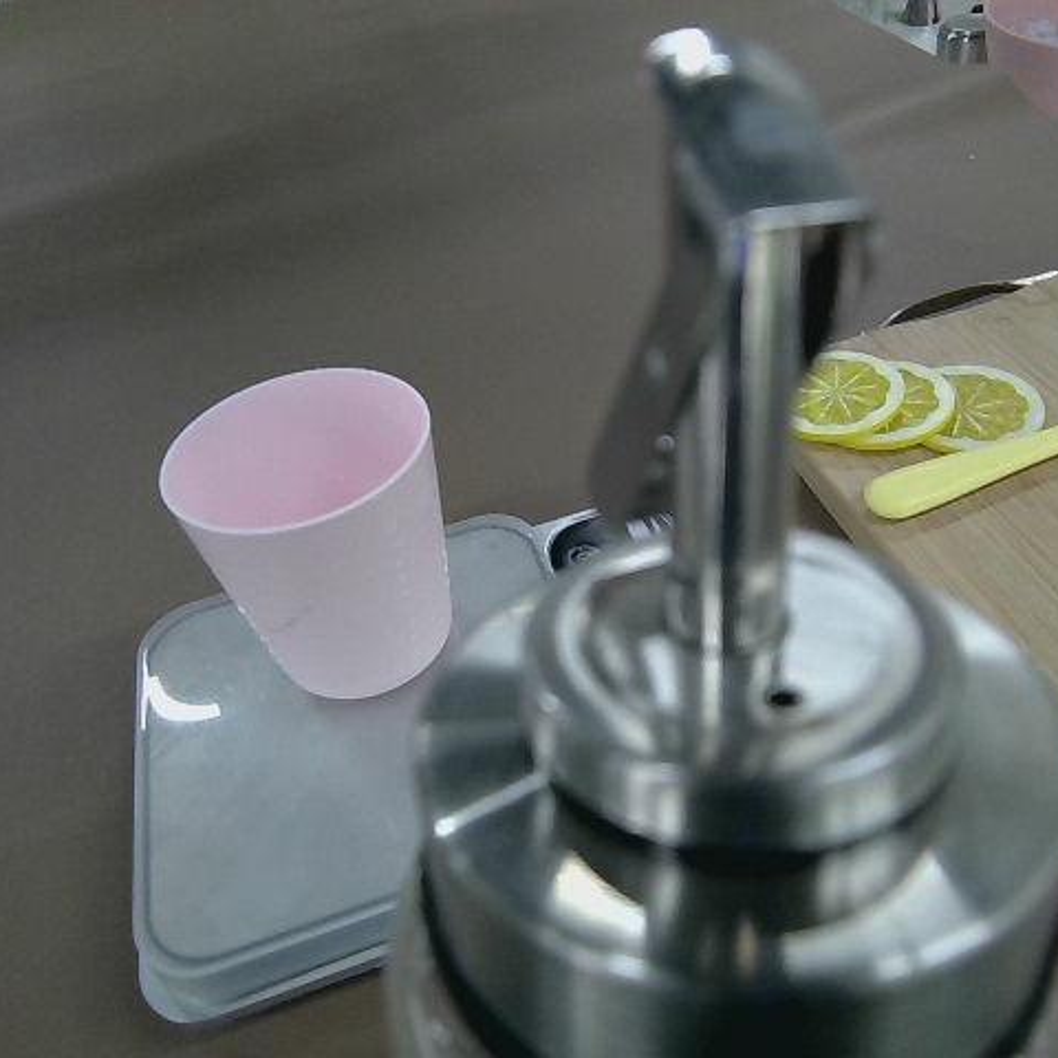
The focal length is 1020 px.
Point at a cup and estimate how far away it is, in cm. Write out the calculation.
Position in the image: (298, 483)
Edges: (250, 388), (434, 655)
Size in the image = sqrt((434 - 250)^2 + (655 - 388)^2) = 324 px
Real size: about 10.0 cm
Depth = focal length * real size / size in the image = 1020 * 10.0 / 324 = 31.5 cm
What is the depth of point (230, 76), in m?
0.89
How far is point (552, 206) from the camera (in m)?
0.64
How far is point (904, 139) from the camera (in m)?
0.65
